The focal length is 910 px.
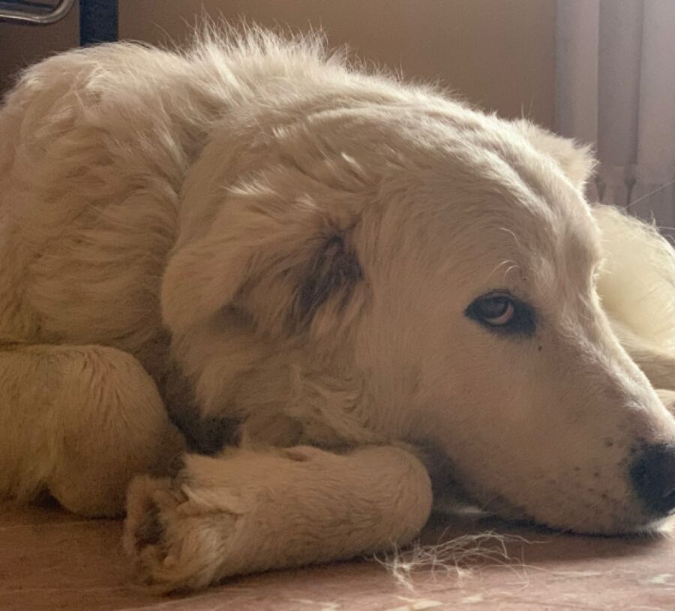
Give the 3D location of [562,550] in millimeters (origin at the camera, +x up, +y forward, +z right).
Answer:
(-317, 1182, 292)

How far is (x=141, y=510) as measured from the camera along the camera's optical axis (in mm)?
1074

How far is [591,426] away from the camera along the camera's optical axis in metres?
1.22

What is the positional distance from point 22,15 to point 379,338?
1.90m

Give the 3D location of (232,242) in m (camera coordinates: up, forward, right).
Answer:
(0.09, 1.25, -0.14)

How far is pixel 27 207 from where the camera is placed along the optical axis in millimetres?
1473

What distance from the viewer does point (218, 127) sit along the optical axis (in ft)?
4.90

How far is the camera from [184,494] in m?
1.08

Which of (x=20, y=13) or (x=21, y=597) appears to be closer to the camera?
(x=21, y=597)

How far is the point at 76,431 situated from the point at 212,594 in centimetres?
37

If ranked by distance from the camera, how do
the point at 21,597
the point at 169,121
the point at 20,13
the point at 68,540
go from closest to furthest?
the point at 21,597 → the point at 68,540 → the point at 169,121 → the point at 20,13

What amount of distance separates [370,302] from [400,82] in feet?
2.57

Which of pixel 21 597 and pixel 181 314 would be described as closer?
pixel 21 597

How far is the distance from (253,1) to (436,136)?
2197 millimetres

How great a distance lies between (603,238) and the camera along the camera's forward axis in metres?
1.96

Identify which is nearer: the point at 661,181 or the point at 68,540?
the point at 68,540

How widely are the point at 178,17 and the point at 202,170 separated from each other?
2.17m

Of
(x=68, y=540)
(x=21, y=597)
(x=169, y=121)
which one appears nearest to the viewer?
(x=21, y=597)

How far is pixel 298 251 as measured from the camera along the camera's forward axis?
1286 mm

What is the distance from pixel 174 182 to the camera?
1449 millimetres

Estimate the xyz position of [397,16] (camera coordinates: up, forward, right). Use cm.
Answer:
(107, 338, 22)

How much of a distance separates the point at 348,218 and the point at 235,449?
1.21 feet

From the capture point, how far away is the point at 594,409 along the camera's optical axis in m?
1.23
